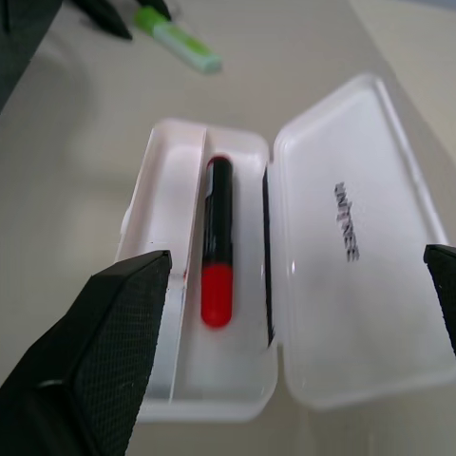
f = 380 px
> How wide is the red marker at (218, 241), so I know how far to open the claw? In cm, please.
1.6
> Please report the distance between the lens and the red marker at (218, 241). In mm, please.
214
